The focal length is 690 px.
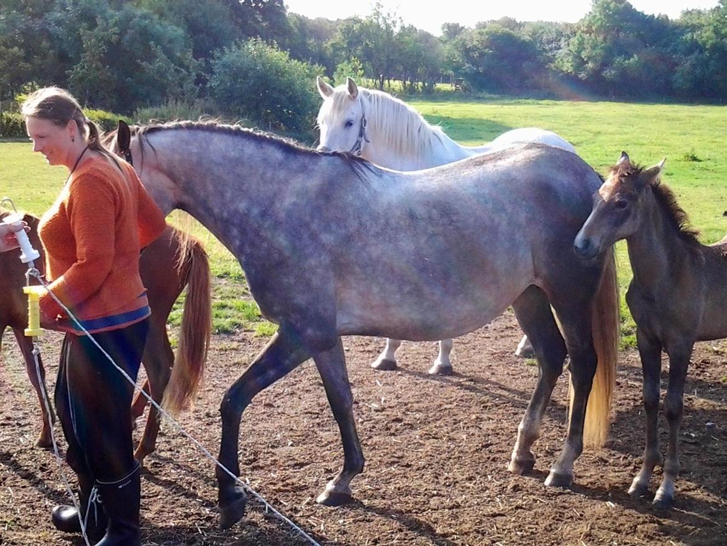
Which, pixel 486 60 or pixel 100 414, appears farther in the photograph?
pixel 486 60

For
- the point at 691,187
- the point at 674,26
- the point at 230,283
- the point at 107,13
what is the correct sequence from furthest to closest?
the point at 674,26 > the point at 107,13 > the point at 691,187 > the point at 230,283

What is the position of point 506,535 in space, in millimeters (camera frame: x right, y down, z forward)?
(688, 1264, 3352)

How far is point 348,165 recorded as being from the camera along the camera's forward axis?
3.66 metres

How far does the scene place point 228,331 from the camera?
21.3ft

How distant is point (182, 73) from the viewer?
93.5 feet

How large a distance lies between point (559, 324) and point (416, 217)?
48.8 inches

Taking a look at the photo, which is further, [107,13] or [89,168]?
[107,13]

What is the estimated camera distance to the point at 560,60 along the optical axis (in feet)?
180

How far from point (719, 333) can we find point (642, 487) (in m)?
1.06

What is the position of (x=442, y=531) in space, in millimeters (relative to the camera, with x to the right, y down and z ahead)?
(387, 1260, 3389)

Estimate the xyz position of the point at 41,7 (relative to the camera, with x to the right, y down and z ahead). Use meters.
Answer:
(-14.38, -11.88, 31.06)

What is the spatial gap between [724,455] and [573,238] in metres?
1.67

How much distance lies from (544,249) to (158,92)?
27.0 m

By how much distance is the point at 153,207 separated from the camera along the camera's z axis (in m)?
2.95

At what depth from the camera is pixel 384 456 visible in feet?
13.8

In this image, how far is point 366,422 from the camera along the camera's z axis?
4.71 meters

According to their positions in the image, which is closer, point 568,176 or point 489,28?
point 568,176

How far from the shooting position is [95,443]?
2.79m

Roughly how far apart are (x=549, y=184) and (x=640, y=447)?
181 centimetres

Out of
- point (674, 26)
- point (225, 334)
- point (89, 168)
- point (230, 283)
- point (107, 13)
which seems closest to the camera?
point (89, 168)

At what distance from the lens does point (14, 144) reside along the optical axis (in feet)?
70.2

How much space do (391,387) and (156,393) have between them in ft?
6.45
